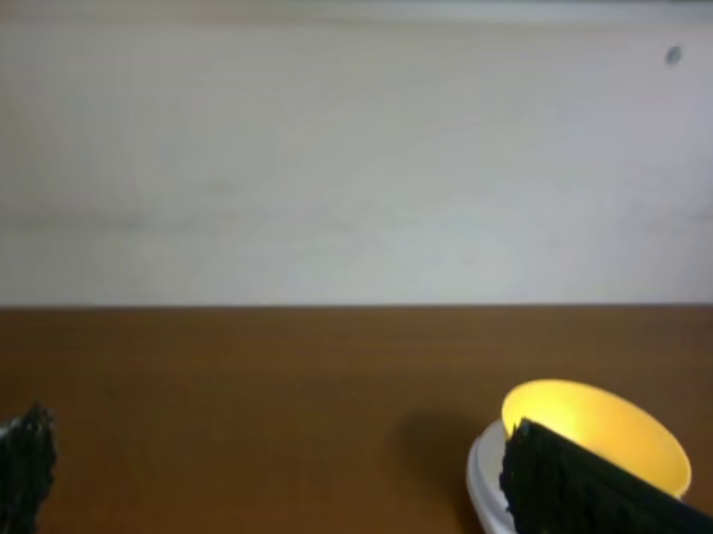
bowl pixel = (595,429)
